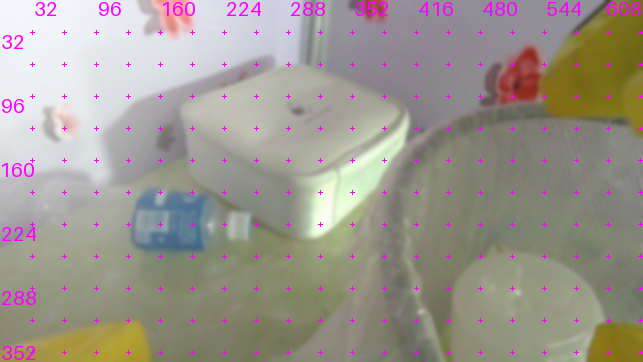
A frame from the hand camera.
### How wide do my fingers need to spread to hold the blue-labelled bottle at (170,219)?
~2.3 inches

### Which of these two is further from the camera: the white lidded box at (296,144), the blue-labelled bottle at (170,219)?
The white lidded box

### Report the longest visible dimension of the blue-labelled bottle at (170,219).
~8.3 inches

